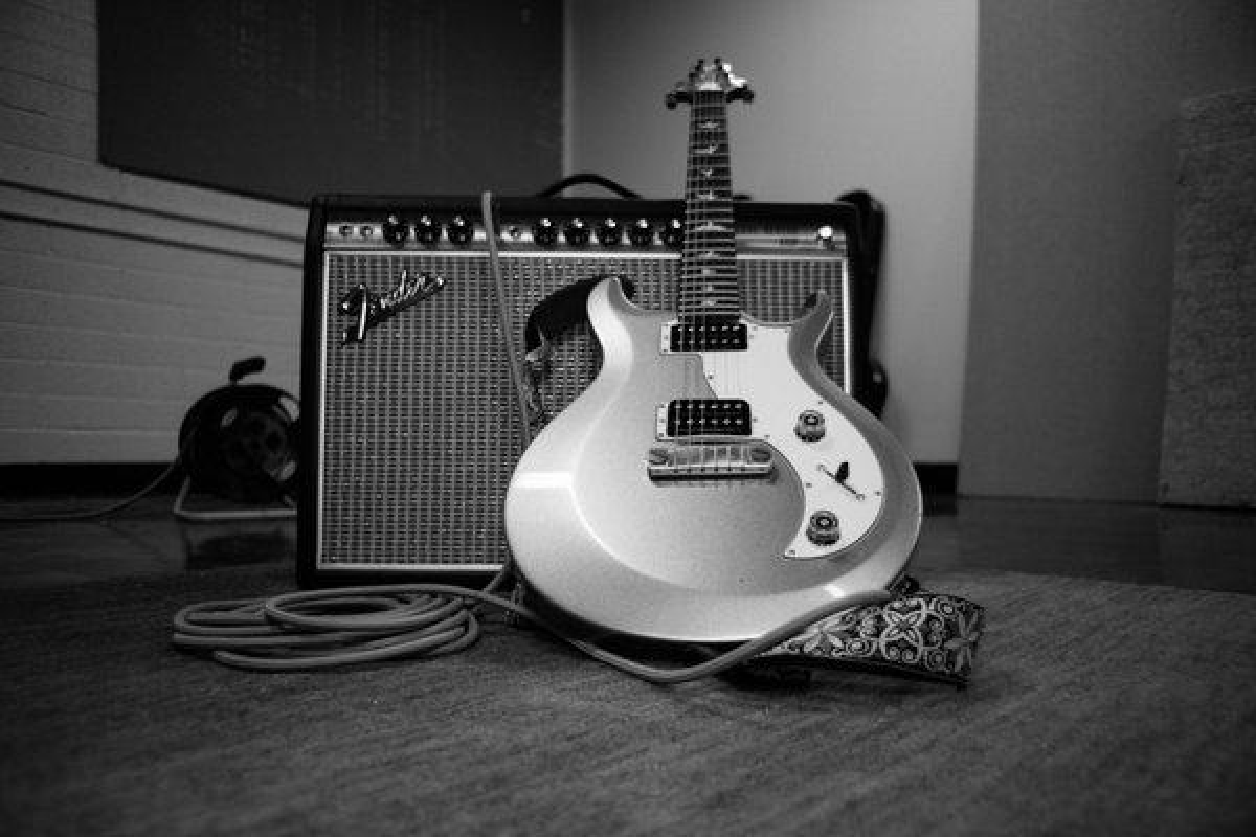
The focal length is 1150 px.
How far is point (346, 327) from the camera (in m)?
1.297
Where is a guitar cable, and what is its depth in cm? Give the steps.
Position in the image: (423, 607)
Opposite edges: (178, 626), (888, 595)
Size in pixels = √((888 - 178)² + (626 - 595)²) = 711 px
Real size ≈ 65.4 cm
Depth = focal length · real size / size in pixels = 1150 · 65.4 / 711 = 105.8 cm
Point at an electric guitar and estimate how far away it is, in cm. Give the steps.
Position in the image: (708, 448)
Opposite edges: (708, 641), (716, 59)
Size in pixels = √((716 - 708)² + (641 - 59)²) = 582 px
Real size ≈ 53.0 cm
Depth = focal length · real size / size in pixels = 1150 · 53.0 / 582 = 104.7 cm
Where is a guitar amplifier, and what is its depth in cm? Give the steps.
Position in the image: (449, 352)
Opposite edges: (302, 448), (850, 206)
Size in pixels = √((850 - 302)² + (448 - 206)²) = 599 px
Real size ≈ 67.3 cm
Depth = focal length · real size / size in pixels = 1150 · 67.3 / 599 = 129.2 cm
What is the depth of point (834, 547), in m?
1.014
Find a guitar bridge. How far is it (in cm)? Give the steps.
Position in the image: (710, 461)
Opposite edges: (645, 463), (773, 459)
Size in pixels = √((773 - 645)² + (463 - 459)²) = 128 px
Real size ≈ 11.7 cm
Depth = focal length · real size / size in pixels = 1150 · 11.7 / 128 = 105.1 cm
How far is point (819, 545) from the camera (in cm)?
101.4
